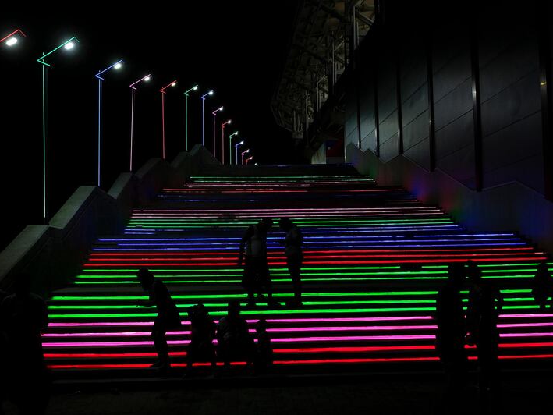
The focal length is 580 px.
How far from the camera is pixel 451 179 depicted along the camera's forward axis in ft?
51.0

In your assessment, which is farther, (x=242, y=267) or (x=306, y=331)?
(x=242, y=267)

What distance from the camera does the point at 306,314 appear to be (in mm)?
8532

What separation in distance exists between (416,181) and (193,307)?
12.1 metres

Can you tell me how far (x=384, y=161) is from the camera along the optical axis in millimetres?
22637

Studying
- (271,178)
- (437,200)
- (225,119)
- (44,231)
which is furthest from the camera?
(225,119)

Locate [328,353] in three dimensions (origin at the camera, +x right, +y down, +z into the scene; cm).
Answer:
(68, 192, 762)

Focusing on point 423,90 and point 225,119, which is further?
point 225,119

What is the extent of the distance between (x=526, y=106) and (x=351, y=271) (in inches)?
204

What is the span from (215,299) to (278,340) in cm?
157

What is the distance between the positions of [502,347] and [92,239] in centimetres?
814

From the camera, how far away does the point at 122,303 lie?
29.5 feet

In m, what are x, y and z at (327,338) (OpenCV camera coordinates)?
(0.71, 1.80, 8.02)

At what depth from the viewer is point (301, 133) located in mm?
63805

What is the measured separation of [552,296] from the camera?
8506 millimetres

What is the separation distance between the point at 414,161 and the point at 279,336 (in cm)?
1241

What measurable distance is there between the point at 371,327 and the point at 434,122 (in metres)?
10.6

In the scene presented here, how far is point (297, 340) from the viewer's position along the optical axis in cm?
794

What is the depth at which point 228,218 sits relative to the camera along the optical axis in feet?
48.6

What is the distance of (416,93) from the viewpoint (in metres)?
19.1

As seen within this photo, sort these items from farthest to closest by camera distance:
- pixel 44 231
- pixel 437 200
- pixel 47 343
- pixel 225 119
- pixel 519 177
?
1. pixel 225 119
2. pixel 437 200
3. pixel 519 177
4. pixel 44 231
5. pixel 47 343

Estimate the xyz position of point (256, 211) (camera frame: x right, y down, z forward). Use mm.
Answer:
(-540, 94, 15423)
